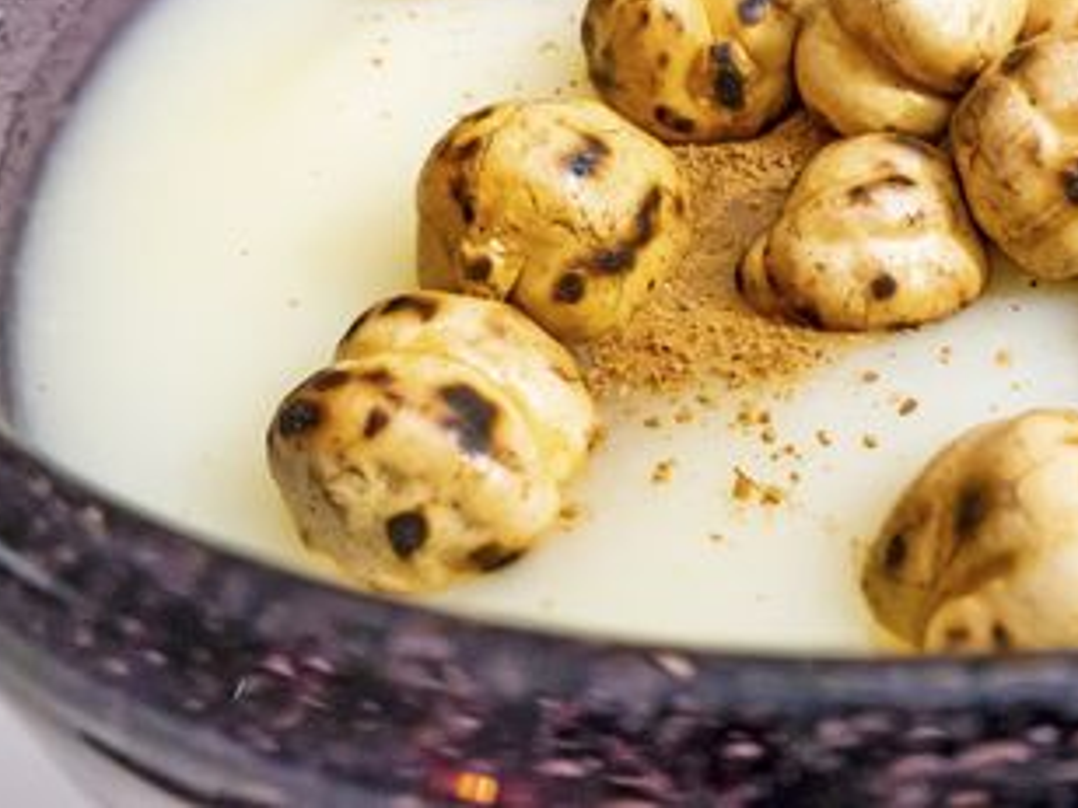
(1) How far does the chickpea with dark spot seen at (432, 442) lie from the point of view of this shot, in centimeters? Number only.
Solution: 9.2
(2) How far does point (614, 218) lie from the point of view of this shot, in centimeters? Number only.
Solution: 10.0
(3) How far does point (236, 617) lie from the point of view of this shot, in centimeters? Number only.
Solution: 7.5
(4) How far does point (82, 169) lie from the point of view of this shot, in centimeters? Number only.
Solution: 11.4
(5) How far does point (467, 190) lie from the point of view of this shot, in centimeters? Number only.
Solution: 10.0
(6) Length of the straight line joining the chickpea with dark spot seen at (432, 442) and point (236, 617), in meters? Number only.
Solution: 0.017
